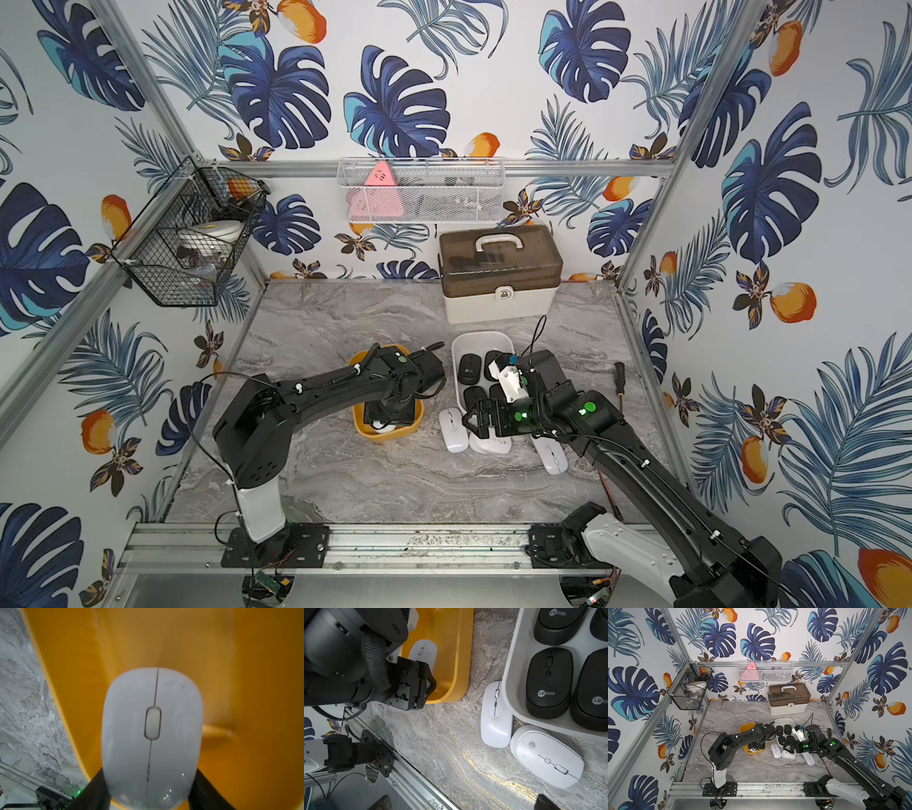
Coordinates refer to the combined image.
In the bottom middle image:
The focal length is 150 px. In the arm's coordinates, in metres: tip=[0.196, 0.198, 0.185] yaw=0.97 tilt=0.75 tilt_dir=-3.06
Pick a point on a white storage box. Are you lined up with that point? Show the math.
White storage box: at (511, 672)
Going straight down, the gripper lands at: (519, 762)
Gap right in the image: about 0.005 m, ignoring height (the point only appears left of the landing spot because of the viewpoint)
Gap up in the image: about 0.126 m
Image right, in the arm's axes = (cos(yaw), sin(yaw)) = (cos(0.97), sin(0.97)) = (0.565, 0.825)
Image up, in the arm's axes = (-sin(yaw), cos(yaw)) = (-0.825, 0.565)
Move = gap right * image right + gap up * image up = 0.005 * (0.565, 0.825) + 0.126 * (-0.825, 0.565) = (-0.101, 0.075) m
Goal = tip + move = (0.196, 0.198) + (-0.101, 0.075) = (0.095, 0.273) m
Distance to move = sqrt((-0.101)^2 + 0.075^2) = 0.126 m
Lined up (within 0.02 m)? 0.126 >= 0.02, so no
